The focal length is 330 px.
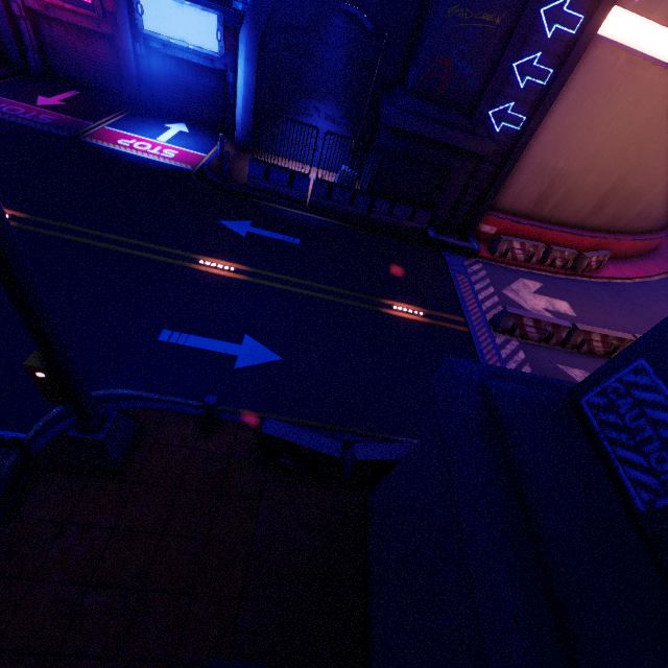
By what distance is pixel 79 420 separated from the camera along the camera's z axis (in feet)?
16.6

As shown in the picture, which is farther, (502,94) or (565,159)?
(565,159)

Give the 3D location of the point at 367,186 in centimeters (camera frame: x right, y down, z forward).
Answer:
(138, -600, 1356)

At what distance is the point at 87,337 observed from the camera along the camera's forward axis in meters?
7.44

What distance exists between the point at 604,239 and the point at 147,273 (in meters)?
21.3

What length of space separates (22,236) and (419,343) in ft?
37.5

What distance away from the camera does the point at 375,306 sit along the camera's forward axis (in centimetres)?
1084

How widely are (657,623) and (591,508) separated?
25.3 inches

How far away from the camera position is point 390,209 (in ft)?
46.7

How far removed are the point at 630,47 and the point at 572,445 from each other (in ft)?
55.0

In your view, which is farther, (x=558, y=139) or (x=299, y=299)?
(x=558, y=139)

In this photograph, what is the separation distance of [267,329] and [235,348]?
107 centimetres

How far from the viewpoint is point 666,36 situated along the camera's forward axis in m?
11.7

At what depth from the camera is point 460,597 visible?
3.19m

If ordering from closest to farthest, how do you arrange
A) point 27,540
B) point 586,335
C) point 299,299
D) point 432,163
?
point 27,540, point 299,299, point 586,335, point 432,163

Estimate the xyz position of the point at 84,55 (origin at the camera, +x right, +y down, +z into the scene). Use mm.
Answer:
(-12197, -13572, 16297)

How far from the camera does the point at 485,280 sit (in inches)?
549

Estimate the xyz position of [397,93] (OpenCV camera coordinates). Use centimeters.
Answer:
(250, -952, 1322)

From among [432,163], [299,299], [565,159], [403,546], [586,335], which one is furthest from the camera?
[565,159]

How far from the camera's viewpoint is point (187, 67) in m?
16.4

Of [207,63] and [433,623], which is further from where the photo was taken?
[207,63]

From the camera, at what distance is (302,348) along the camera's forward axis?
8836mm

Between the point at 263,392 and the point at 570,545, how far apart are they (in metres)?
6.19
